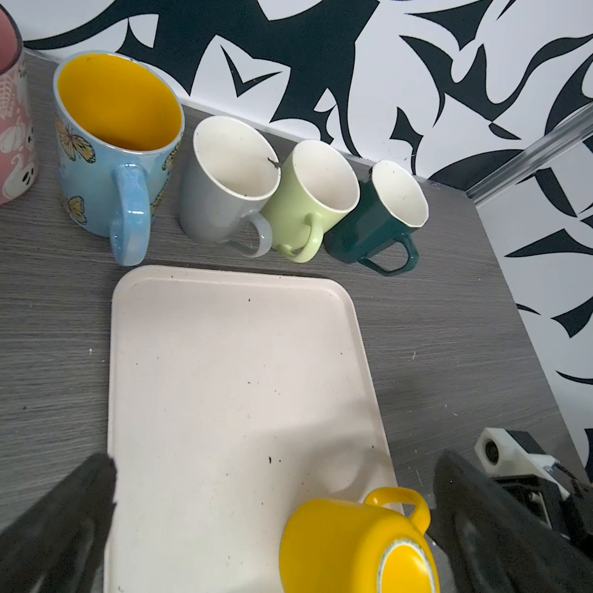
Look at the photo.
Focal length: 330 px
[request] Which fits the blank to make this true, farther from or closer to: 'the yellow mug at (x=353, y=548) is ___ the camera than the dark teal mug at (x=392, y=211)'?
[reply] closer to
[request] If the items were listed from top to bottom as they appear in the image, would the yellow mug at (x=353, y=548) come before the dark teal mug at (x=392, y=211)?
[reply] no
[request] If you pan a magnifier upward starting at the photo's bottom edge, which of the yellow mug at (x=353, y=548) or the grey mug at (x=244, y=176) does it pass over first?
[reply] the yellow mug
[request] If the dark teal mug at (x=392, y=211) and the yellow mug at (x=353, y=548) were towed in a line straight toward the camera, would the yellow mug at (x=353, y=548) be in front?
[reply] yes
[request] Measured horizontally, which is nearer the right border of the photo: the grey mug at (x=244, y=176) or the dark teal mug at (x=392, y=211)?
[reply] the dark teal mug
[request] Cropping steadily from the left border, which object starts losing pixels first: the grey mug at (x=244, y=176) or the yellow mug at (x=353, y=548)?
[reply] the grey mug
